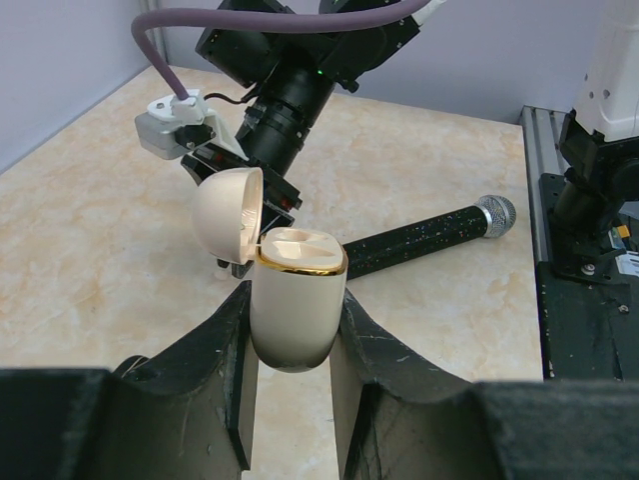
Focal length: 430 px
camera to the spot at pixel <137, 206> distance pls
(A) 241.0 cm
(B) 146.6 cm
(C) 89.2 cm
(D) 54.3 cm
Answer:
D
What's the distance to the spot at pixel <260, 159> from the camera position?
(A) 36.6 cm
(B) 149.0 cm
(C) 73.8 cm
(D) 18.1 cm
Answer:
A
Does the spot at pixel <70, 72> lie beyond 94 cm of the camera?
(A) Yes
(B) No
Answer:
B
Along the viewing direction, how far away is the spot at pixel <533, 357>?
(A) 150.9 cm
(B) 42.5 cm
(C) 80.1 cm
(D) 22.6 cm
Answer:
B
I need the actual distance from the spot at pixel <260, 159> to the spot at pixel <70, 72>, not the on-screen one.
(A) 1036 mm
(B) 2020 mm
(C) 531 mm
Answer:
C
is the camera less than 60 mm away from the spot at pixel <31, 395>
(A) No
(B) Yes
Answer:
B
